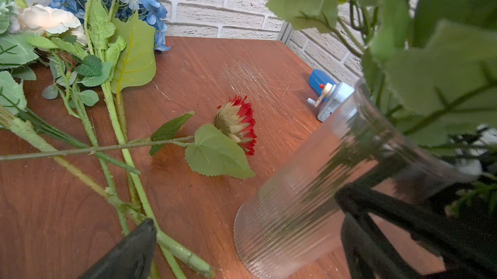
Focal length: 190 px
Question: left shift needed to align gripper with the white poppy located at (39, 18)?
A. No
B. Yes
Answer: B

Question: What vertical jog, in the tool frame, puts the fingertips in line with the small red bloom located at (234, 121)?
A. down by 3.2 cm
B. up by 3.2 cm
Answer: A

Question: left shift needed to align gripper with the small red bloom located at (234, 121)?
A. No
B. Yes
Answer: B

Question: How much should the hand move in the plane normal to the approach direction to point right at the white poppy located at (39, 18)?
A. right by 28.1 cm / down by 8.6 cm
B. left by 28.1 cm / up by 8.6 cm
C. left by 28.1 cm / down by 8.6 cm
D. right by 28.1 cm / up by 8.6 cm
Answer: B

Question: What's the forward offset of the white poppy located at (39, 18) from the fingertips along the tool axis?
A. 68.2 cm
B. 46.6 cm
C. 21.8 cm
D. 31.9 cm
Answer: C

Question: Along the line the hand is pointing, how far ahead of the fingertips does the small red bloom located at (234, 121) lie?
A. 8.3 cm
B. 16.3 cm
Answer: B

